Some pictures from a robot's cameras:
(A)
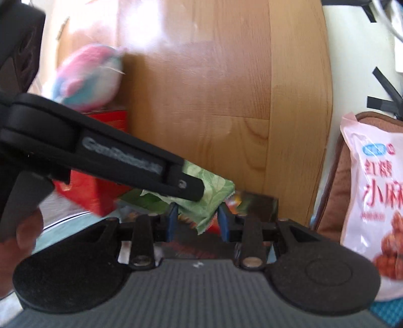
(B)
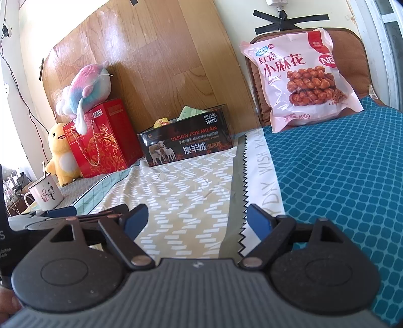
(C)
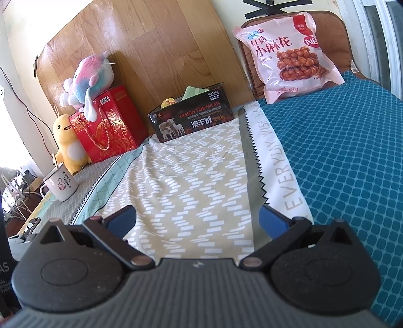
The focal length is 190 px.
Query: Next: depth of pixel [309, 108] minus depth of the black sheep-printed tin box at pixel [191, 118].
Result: approx. -13.7 centimeters
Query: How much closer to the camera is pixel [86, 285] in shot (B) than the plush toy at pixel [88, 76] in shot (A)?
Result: 20.7 centimeters
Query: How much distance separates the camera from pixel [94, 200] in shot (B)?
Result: approx. 34.9 centimeters
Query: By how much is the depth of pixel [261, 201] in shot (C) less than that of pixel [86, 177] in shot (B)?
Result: 36.5 centimeters
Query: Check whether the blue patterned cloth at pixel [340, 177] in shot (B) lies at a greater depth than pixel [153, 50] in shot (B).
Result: no
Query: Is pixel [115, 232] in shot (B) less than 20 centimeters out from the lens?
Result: yes
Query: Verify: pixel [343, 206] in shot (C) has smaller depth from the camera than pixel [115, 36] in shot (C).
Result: yes
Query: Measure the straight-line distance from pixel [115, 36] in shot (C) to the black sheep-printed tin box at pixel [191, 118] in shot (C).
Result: approx. 38.7 centimeters
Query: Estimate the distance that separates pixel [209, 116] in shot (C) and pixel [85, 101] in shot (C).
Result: approx. 35.0 centimeters
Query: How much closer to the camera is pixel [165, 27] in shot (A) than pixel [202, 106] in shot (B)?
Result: 22.3 centimeters
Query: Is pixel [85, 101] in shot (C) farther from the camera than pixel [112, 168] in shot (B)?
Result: no
